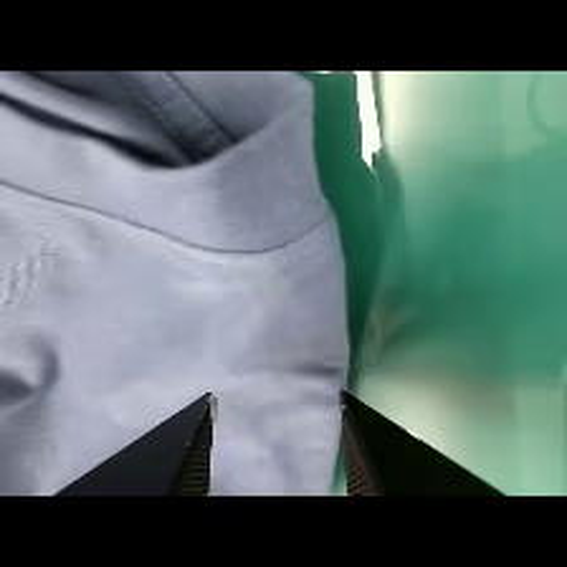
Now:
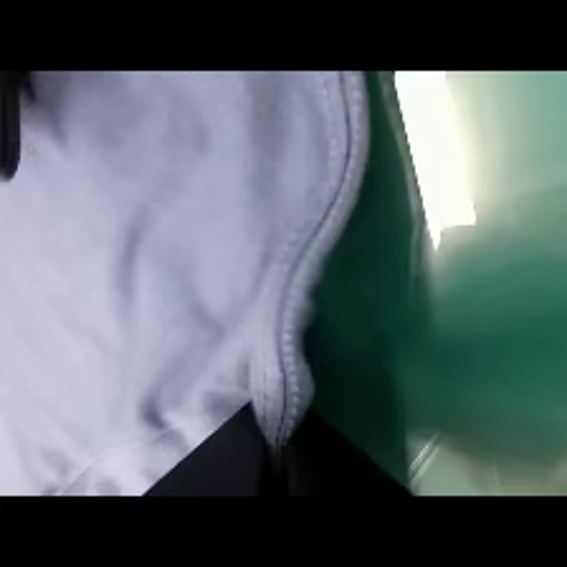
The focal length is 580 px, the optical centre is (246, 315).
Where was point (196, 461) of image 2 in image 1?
on the gripper
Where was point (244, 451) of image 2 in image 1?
on the gripper
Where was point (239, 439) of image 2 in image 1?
on the gripper
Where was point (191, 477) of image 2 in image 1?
on the gripper
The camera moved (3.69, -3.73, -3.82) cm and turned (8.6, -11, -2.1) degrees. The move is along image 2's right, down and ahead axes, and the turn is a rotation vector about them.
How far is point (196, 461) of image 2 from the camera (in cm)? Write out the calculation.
Match in image 1: it moves with the camera, so can't triangulate
Depth ≈ 11.9 cm
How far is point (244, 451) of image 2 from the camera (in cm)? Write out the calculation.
Match in image 1: it moves with the camera, so can't triangulate
Depth ≈ 12.3 cm
